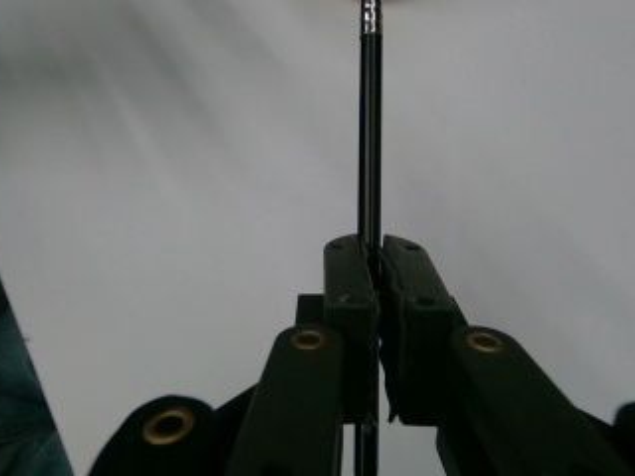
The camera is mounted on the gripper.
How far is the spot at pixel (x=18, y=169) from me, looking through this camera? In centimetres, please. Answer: 27.4 cm.
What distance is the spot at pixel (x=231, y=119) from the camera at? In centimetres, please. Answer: 27.0 cm.
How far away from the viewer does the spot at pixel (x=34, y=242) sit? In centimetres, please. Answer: 25.0 cm.
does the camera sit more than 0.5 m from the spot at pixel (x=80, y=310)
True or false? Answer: False.
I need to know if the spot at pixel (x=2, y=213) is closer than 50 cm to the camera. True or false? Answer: True.
